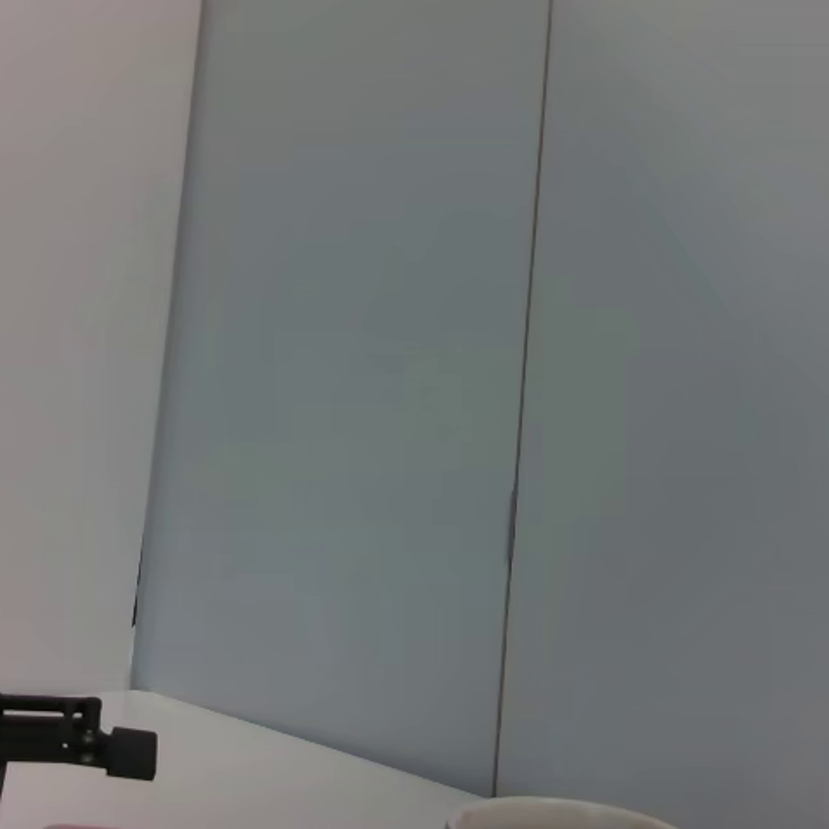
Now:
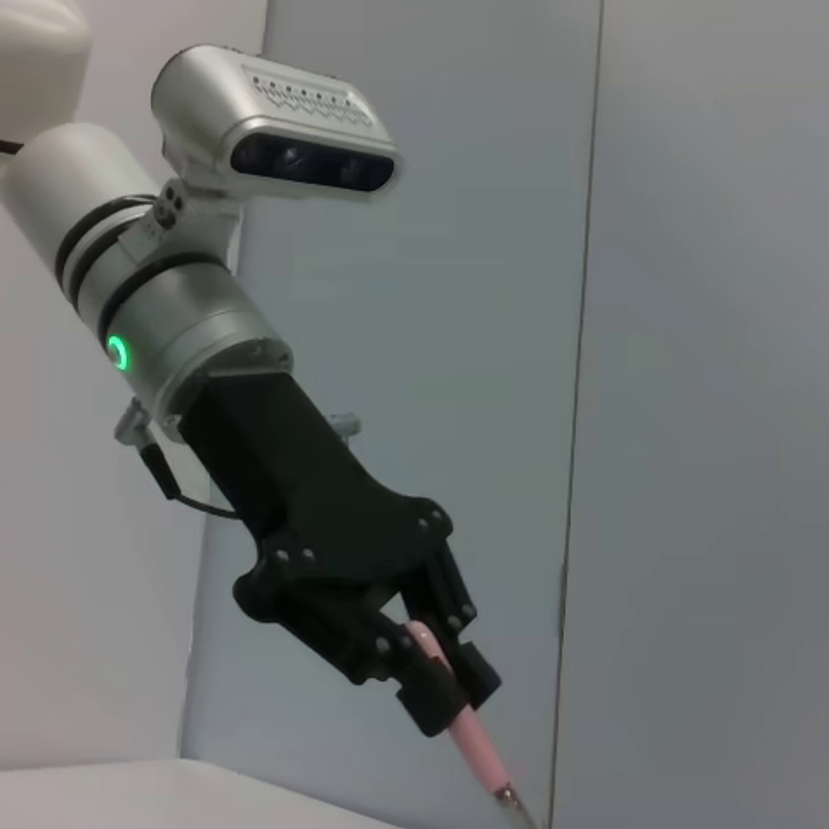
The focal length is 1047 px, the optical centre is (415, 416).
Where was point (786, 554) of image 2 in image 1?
[734, 477]
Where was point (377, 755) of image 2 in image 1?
[327, 683]
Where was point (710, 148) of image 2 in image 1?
[666, 64]
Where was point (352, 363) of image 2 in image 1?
[301, 290]
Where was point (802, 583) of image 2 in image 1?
[749, 506]
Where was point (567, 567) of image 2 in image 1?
[517, 495]
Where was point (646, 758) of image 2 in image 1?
[592, 681]
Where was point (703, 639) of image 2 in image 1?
[650, 563]
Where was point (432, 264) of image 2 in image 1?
[383, 187]
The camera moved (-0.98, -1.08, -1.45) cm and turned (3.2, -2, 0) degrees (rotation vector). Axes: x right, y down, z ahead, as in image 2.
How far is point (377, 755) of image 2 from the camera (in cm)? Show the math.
In image 1: (327, 683)
Lens distortion: small
Without the rotation = (327, 683) rotated by (-3.2, 2, 0) degrees = (363, 746)
Shift in x = 363 - 377 = -14 px
Pixels from centre = 363 - 415 = -52 px
Depth = (focal length * move right - pixels from centre * move ahead) / shift = (1047 * (-0.98) - (-52) * (-1.45)) / (-14) = (-1026.06 - 75.4) / (-14) = -1101.46 / (-14) = 78.7 cm
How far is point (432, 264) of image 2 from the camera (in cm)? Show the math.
In image 1: (383, 187)
Lens distortion: small
Without the rotation = (383, 187) rotated by (-3.2, 2, 0) degrees = (420, 248)
Shift in y = 248 - 264 = -16 px
Pixels from centre = 248 - 416 = -168 px
Depth = (focal length * move down - pixels from centre * move ahead) / shift = (1047 * (-1.08) - (-168) * (-1.45)) / (-16) = (-1130.76 - 243.6) / (-16) = -1374.36 / (-16) = 85.9 cm
